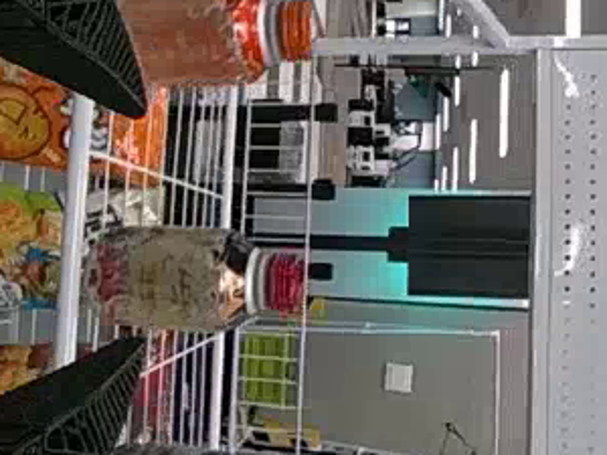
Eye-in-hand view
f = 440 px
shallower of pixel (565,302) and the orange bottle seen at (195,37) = The orange bottle seen at (195,37)
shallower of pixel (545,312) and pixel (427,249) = Pixel (545,312)
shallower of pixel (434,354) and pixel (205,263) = Pixel (205,263)
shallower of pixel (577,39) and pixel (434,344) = Pixel (577,39)
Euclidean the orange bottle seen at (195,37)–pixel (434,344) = 194.1 centimeters
